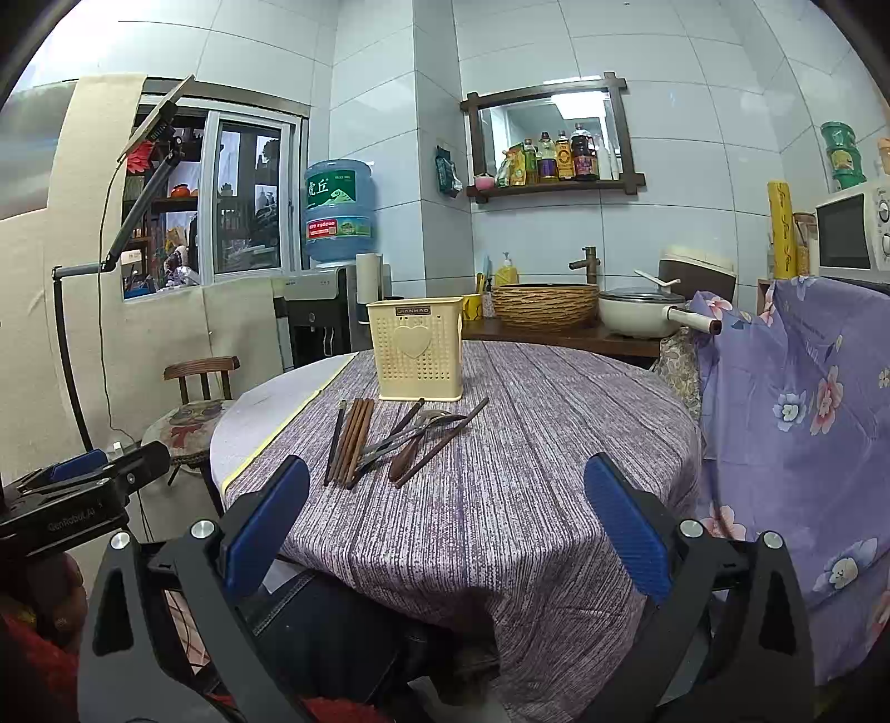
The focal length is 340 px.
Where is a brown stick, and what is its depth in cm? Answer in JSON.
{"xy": [350, 478], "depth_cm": 31.7}
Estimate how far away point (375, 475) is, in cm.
33.4
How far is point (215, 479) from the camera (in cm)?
31.1
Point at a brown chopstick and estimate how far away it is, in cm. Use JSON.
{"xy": [455, 430], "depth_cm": 42.0}
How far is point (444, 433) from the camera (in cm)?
42.4
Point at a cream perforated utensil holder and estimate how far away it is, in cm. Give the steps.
Position in the image: (415, 335)
Edges: (374, 353), (460, 348)
Apparent size = sqrt((460 - 374)^2 + (353 - 348)^2) = 86 px
Physical size: about 13.6 cm
Distance from the camera = focal length * physical size / apparent size = 340 * 13.6 / 86 = 53.8 cm
